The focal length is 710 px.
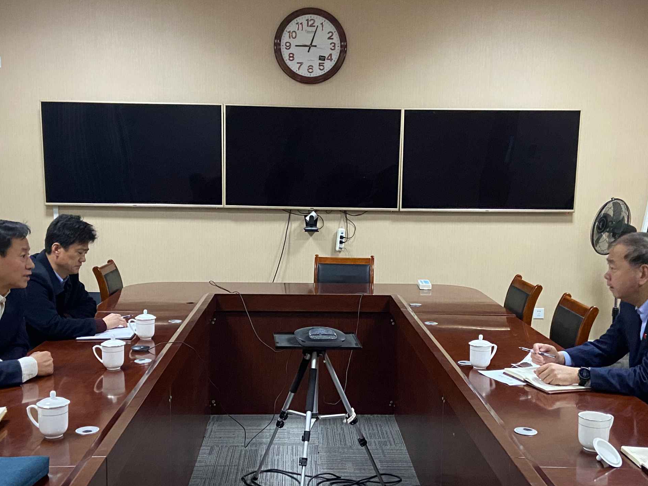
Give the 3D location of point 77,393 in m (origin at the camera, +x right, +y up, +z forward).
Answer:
(-0.74, -0.45, 2.12)

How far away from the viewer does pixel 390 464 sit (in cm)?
334

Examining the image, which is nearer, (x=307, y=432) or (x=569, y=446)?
(x=569, y=446)

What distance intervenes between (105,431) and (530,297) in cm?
256

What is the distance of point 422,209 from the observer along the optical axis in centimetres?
561

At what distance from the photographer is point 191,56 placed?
5454 mm

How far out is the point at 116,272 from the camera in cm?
458

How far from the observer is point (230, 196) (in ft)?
18.2

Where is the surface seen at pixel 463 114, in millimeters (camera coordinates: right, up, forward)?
(1071, 983, 5550)

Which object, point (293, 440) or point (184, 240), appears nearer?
point (293, 440)

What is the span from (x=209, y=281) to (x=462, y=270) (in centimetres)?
208

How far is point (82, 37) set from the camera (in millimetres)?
5401

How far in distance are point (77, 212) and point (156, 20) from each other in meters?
1.57

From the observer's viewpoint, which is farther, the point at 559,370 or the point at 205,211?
the point at 205,211

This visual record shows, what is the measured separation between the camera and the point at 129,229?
5564 millimetres

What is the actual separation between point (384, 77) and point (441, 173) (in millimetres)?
853

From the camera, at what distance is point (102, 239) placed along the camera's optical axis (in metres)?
5.55

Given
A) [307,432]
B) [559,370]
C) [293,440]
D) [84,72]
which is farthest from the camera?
[84,72]

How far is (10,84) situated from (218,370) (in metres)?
3.02

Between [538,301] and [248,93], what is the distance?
2839 millimetres

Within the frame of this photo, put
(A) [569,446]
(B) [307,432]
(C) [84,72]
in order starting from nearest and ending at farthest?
(A) [569,446]
(B) [307,432]
(C) [84,72]

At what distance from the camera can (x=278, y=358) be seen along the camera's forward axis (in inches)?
154

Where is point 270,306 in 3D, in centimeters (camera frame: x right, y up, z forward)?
(-29, -35, 390)
